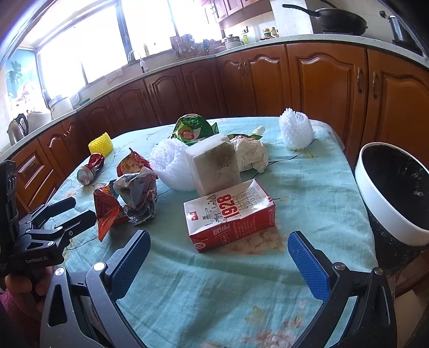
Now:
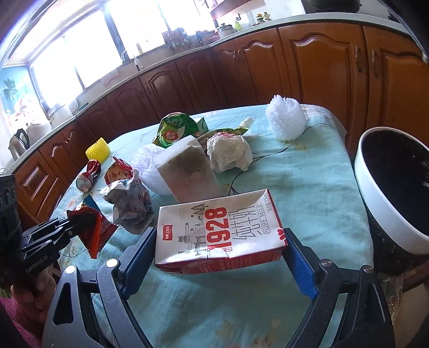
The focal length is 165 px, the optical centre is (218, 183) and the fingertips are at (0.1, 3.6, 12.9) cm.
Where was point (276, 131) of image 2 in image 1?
[287, 140]
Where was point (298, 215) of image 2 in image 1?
[311, 210]
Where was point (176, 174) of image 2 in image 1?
[208, 166]
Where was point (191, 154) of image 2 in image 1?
[225, 149]
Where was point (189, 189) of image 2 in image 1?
[217, 182]
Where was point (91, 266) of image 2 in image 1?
[94, 258]
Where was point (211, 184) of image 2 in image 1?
[235, 180]
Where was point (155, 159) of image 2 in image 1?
[188, 150]
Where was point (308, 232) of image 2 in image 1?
[322, 223]
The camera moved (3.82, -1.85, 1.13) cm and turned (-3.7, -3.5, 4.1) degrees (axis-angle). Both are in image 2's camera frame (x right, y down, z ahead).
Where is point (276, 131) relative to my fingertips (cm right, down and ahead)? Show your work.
Same point in image 1: (287, 140)
Lens distortion: too large to triangulate
Estimated depth ≈ 23.1 cm
Right of the camera ≈ 8.8 cm
Down from the camera ≈ -8.0 cm
From the fingertips = (right, down, depth) - fingertips = (8.8, -8.0, 23.1) - (0.1, 3.6, 12.9) = (8.7, -11.6, 10.2) cm
Between the fingers? no
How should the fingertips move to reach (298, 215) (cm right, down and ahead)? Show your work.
Same point in image 1: (311, 210)
Lens distortion: too large to triangulate
Estimated depth ≈ 14.4 cm
Right of the camera ≈ 7.7 cm
Down from the camera ≈ 3.0 cm
From the fingertips = (right, down, depth) - fingertips = (7.7, 3.0, 14.4) - (0.1, 3.6, 12.9) = (7.6, -0.6, 1.5) cm
Between the fingers? no
